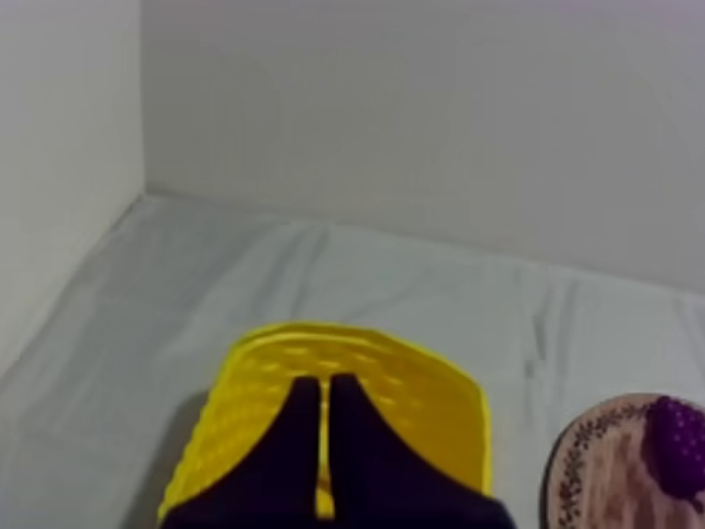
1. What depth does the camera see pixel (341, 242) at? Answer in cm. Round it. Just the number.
68
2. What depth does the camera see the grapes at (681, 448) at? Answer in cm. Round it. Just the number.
43
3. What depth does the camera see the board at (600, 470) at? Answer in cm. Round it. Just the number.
43
